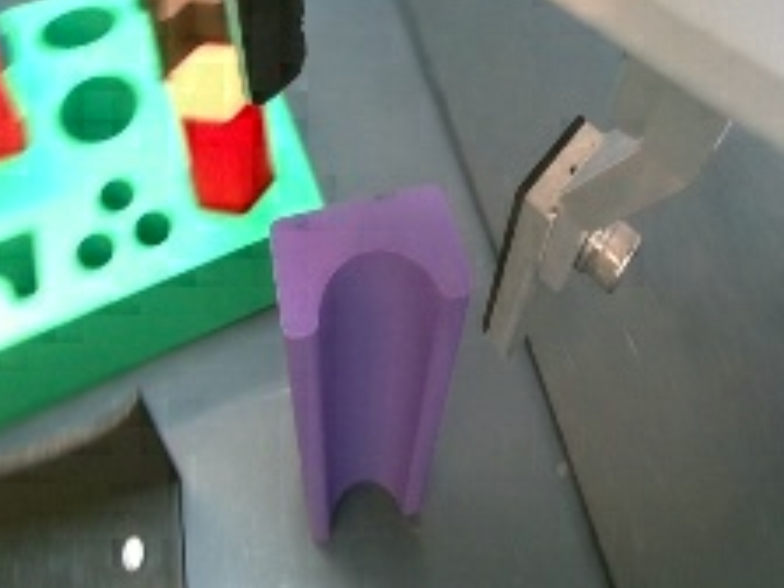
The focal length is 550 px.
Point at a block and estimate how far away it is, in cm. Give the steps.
Pixel: (372, 295)
Edge pixels: (291, 374), (454, 352)
Size in pixels = √((454 - 291)² + (374 - 352)²) = 164 px
Actual size ≈ 5.5 cm
Depth = focal length · actual size / size in pixels = 550 · 5.5 / 164 = 18.4 cm
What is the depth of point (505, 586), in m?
0.270
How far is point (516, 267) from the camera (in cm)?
12.2
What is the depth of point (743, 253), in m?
0.251
